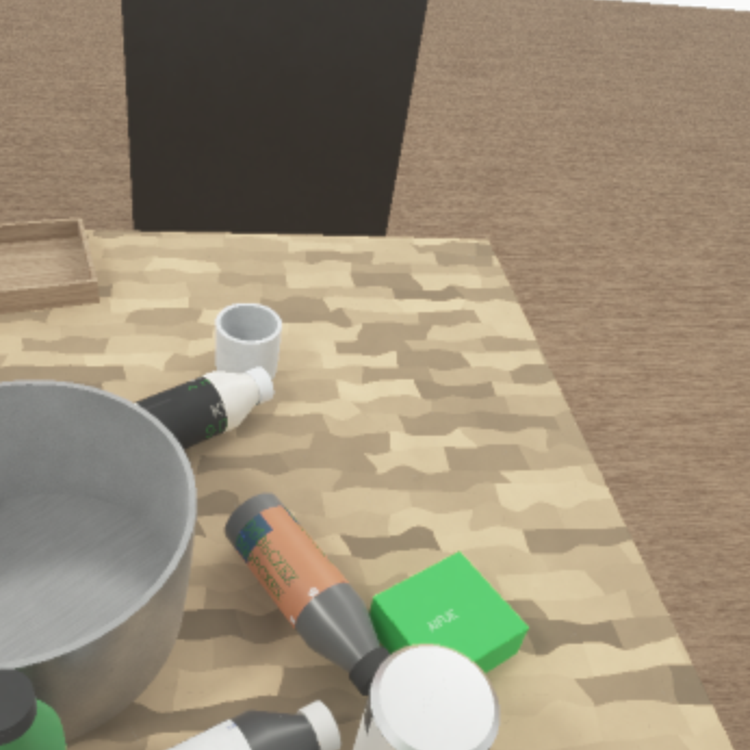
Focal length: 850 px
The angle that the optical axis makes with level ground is 41°.
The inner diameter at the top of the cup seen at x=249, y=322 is 0.050 meters.
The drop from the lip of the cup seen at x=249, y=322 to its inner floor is 0.051 meters.
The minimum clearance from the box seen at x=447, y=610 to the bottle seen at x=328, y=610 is 0.005 meters.
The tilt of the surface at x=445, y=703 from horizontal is 0°.
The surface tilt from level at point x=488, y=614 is 0°.
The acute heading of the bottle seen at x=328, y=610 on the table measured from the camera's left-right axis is 52°.
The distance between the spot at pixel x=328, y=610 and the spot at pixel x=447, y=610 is 0.083 meters.
